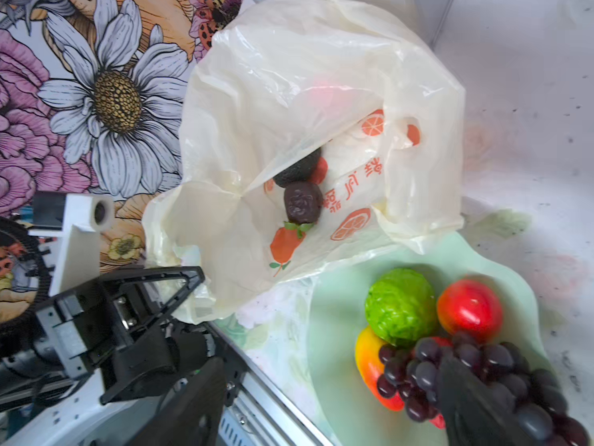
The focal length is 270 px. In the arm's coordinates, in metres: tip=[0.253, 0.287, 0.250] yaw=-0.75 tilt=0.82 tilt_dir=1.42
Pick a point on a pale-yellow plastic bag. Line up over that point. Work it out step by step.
Pale-yellow plastic bag: pixel (288, 70)
Spot straight below the gripper: (431, 309)
Offset right in the image ≈ -0.130 m
Offset up in the image ≈ 0.247 m
Image right, in the arm's axes = (cos(yaw), sin(yaw)) = (cos(-0.75), sin(-0.75)) = (0.732, -0.682)
Image up, in the arm's axes = (-sin(yaw), cos(yaw)) = (0.682, 0.732)
Move = offset right × image right + offset up × image up = -0.130 × (0.732, -0.682) + 0.247 × (0.682, 0.732) = (0.073, 0.269) m
New position = tip + move = (0.253, 0.287) + (0.073, 0.269) = (0.326, 0.556) m
Length of the move = √(0.073² + 0.269²) = 0.279 m
Lined up already (within 0.02 m)? 0.279 ≥ 0.02, so no
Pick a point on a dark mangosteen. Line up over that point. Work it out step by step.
Dark mangosteen: pixel (302, 201)
Spot straight below the gripper: (431, 309)
Offset right in the image ≈ -0.154 m
Offset up in the image ≈ 0.118 m
Image right, in the arm's axes = (cos(yaw), sin(yaw)) = (cos(-0.75), sin(-0.75)) = (0.732, -0.682)
Image up, in the arm's axes = (-sin(yaw), cos(yaw)) = (0.682, 0.732)
Move = offset right × image right + offset up × image up = -0.154 × (0.732, -0.682) + 0.118 × (0.682, 0.732) = (-0.032, 0.191) m
New position = tip + move = (0.253, 0.287) + (-0.032, 0.191) = (0.221, 0.478) m
Length of the move = √((-0.032)² + 0.191²) = 0.194 m
Lined up already (within 0.02 m)? 0.194 ≥ 0.02, so no
